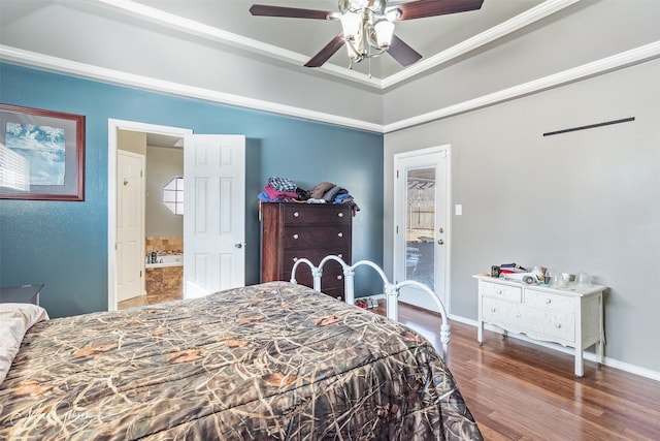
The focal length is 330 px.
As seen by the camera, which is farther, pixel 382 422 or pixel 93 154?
pixel 93 154

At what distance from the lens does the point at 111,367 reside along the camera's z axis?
1044 mm

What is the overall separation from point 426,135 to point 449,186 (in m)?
0.76

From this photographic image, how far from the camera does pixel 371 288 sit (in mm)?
4832

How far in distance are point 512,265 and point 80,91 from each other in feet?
14.4

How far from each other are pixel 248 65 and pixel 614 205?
11.7 ft

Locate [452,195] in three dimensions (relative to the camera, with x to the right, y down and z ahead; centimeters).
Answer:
(148, -30, 394)

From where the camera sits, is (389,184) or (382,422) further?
(389,184)

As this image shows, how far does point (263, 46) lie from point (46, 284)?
2.90 m

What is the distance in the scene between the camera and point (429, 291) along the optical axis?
1.71 meters

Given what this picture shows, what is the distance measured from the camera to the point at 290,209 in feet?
11.2

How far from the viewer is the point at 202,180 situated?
3422mm

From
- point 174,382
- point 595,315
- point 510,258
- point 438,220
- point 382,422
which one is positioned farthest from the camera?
point 438,220

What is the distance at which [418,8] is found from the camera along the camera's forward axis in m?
1.92

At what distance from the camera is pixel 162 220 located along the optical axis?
6004 millimetres

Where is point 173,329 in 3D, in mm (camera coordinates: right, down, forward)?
(-673, 471, 1402)

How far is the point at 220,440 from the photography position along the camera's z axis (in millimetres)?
829

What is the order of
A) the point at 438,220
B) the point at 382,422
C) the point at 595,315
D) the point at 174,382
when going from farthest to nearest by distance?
the point at 438,220
the point at 595,315
the point at 382,422
the point at 174,382

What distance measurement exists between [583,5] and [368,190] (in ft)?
9.73

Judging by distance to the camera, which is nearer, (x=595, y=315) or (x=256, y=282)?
(x=595, y=315)

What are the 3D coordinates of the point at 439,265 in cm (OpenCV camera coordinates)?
(138, 57, 411)

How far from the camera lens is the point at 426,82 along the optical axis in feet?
12.1

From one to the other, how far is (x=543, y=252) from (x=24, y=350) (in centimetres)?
377
